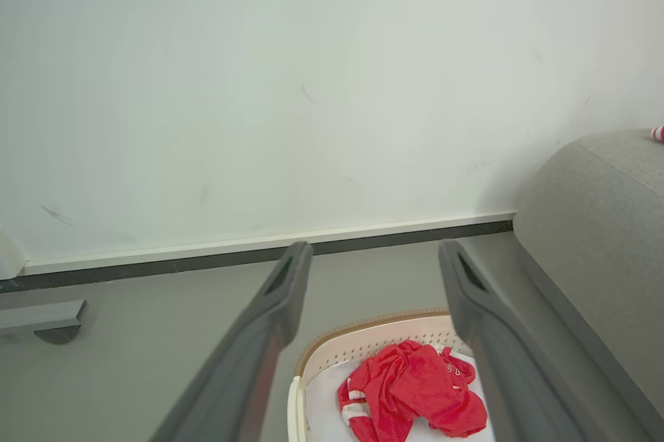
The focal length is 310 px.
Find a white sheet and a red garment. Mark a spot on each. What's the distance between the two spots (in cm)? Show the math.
White sheet: at (318, 399), depth ~ 41.4 cm
Red garment: at (406, 385), depth ~ 38.6 cm
Offset in the image plane ~ 11.9 cm
Depth offset = 41.4 - 38.6 = 2.8 cm
Total distance = sqrt(offset in the image plane**2 + depth offset**2) = sqrt(11.9**2 + 2.8**2) = 12.2 cm
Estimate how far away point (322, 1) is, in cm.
45.3
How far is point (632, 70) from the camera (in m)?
0.633
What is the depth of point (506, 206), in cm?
80.4
